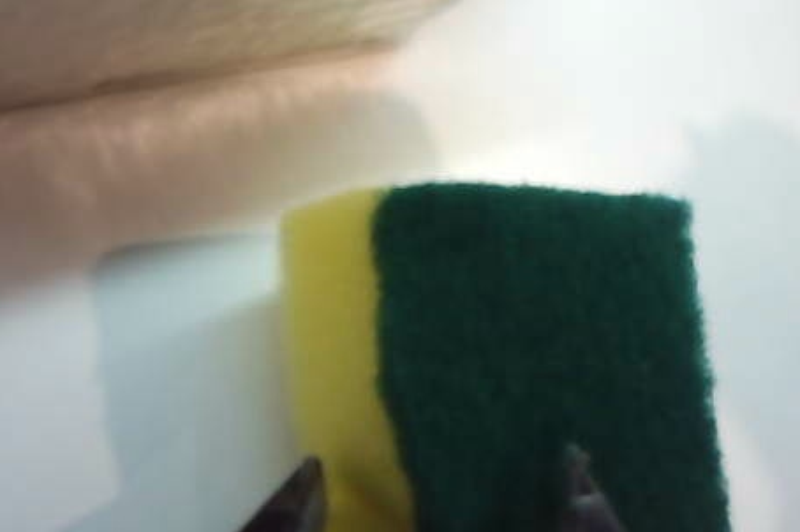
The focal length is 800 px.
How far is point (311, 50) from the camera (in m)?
0.133
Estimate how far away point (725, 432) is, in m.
0.174
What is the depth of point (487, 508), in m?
0.090
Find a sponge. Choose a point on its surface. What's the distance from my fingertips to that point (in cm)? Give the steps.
Where the fingertips would meet: at (442, 490), depth ≈ 9.5 cm
Sponge: at (480, 326), depth ≈ 9.4 cm
Forward = object depth - fingertip depth = 9.4 - 9.5 = -0.1 cm
Right of the fingertips ≈ 0.4 cm
Down from the fingertips ≈ -1.9 cm
Distance = √(forward² + right² + down²) = √((-0.1)² + 0.4² + (-1.9)²) = 1.9 cm
